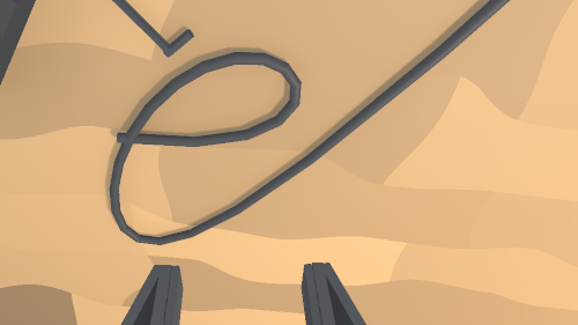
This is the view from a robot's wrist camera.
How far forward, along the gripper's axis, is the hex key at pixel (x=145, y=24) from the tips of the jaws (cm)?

Around 10.8 centimeters.

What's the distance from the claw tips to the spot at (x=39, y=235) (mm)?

Around 212 millimeters.

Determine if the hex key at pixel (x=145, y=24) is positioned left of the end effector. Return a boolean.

True

